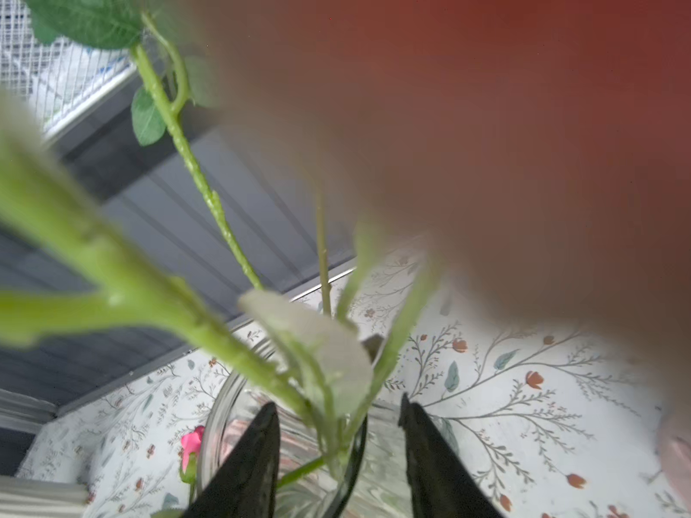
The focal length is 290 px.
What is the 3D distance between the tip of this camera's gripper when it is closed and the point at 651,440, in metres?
0.287

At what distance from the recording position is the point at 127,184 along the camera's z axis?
1.189 feet

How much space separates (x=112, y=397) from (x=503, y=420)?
705 millimetres

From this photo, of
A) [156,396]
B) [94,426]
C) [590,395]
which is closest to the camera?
[590,395]

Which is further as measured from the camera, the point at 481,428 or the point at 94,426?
the point at 94,426

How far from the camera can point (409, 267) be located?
430mm

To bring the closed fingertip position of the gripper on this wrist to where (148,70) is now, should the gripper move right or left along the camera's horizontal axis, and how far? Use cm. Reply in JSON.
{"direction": "left", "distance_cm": 9.0}

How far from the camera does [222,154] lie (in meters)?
0.354

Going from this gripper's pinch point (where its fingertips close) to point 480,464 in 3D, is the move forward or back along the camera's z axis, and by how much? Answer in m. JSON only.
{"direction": "forward", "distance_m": 0.174}

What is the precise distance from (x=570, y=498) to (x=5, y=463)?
38.97 inches

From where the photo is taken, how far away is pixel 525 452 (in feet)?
0.853

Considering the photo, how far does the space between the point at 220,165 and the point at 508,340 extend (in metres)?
0.388

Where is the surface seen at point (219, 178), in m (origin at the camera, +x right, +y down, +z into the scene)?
(-0.163, -0.098, 0.375)

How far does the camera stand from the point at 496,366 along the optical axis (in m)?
0.308

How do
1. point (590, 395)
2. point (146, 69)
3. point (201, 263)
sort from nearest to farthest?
1. point (146, 69)
2. point (590, 395)
3. point (201, 263)

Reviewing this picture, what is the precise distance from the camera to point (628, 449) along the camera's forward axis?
233mm

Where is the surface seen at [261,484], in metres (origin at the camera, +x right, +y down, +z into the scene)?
(-0.022, 0.054, 0.076)

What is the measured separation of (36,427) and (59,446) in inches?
6.20

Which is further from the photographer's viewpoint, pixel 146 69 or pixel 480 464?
pixel 480 464

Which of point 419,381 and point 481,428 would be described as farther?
point 419,381

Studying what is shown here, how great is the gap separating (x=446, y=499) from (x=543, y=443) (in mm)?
271

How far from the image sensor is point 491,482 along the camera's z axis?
0.259m

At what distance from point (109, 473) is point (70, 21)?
0.616 m

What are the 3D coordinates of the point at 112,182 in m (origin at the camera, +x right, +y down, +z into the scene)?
(-0.290, -0.088, 0.359)

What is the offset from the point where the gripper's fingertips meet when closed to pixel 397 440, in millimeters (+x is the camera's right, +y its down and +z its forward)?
(54, 128, 211)

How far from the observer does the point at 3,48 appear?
0.203m

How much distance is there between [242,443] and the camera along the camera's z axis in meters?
0.077
